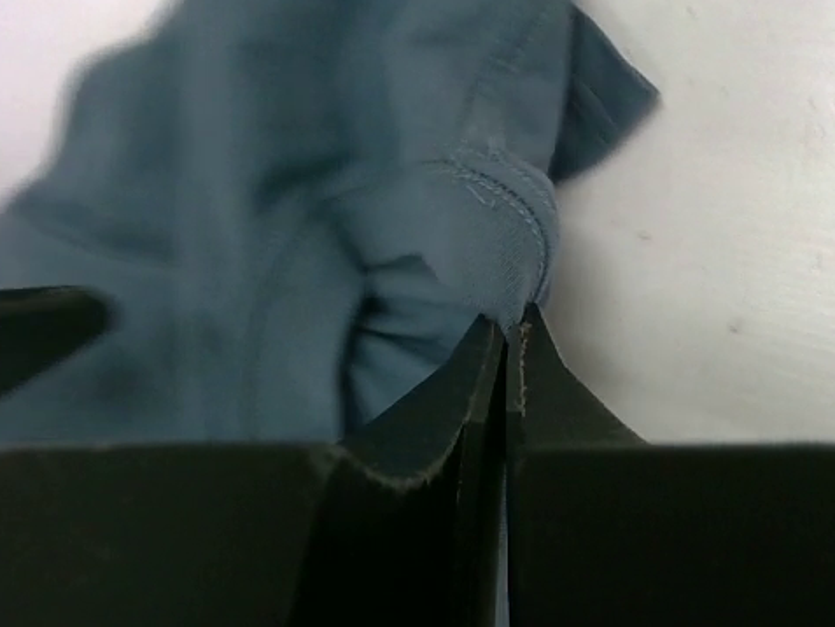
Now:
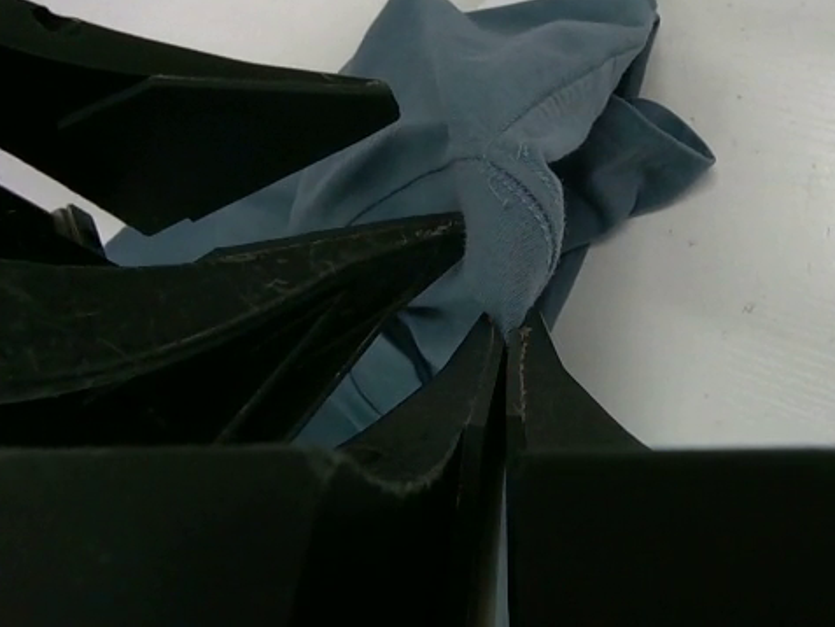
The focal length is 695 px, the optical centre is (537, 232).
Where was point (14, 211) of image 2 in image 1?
moved
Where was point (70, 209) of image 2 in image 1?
moved
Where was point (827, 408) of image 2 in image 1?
out of view
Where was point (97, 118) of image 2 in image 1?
moved
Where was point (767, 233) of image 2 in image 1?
[752, 212]
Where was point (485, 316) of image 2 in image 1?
on the gripper
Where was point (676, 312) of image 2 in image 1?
[634, 339]
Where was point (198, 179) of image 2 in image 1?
moved
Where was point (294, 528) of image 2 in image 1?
on the gripper
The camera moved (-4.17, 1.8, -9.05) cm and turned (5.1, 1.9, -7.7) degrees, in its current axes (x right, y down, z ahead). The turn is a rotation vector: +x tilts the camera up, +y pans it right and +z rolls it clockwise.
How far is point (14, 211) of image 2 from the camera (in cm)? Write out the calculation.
In image 1: it moved, so can't triangulate
Depth ~ 13.6 cm
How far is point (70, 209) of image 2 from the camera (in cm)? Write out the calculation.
In image 1: it moved, so can't triangulate
Depth ~ 18.3 cm
